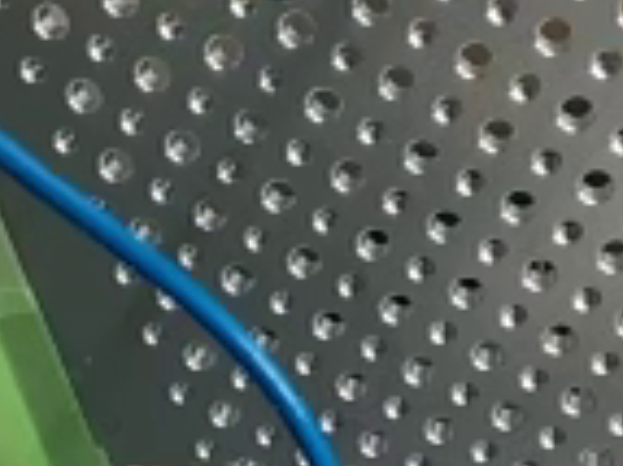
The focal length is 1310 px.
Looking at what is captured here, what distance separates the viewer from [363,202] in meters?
0.35

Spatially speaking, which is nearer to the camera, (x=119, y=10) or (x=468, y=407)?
(x=119, y=10)

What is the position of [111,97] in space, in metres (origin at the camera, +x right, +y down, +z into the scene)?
(-0.052, -0.035, 0.347)

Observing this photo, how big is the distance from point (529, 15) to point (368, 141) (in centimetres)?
5.2

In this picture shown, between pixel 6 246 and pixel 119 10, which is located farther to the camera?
pixel 6 246

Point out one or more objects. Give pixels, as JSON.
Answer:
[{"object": "thin blue cable", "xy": [80, 219]}]

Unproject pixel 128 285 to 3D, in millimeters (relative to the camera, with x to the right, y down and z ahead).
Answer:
(-51, 15, 370)

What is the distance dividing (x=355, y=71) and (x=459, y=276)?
62 millimetres

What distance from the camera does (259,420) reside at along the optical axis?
38.0 centimetres

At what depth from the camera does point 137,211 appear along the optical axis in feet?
1.18

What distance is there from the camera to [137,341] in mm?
377

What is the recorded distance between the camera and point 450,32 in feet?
1.06

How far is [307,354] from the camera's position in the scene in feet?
1.22

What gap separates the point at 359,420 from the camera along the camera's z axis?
37.4 centimetres

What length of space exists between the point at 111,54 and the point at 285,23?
0.05 meters

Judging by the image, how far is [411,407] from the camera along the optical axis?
36.9 cm

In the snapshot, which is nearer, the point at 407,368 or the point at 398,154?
the point at 398,154

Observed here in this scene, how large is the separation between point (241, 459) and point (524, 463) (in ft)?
0.28
